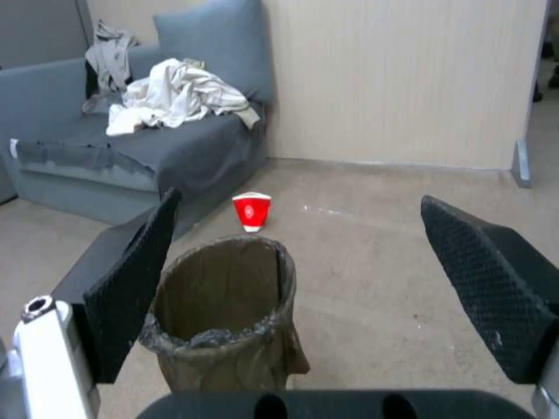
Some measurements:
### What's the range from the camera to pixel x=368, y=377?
roughly 599 millimetres

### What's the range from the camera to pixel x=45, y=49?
roughly 1771 millimetres

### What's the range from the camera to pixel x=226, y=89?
roughly 1371 millimetres

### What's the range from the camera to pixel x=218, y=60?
roughly 1445 millimetres

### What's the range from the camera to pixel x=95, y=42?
roughly 1843 millimetres

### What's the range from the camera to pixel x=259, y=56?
roughly 1426 millimetres

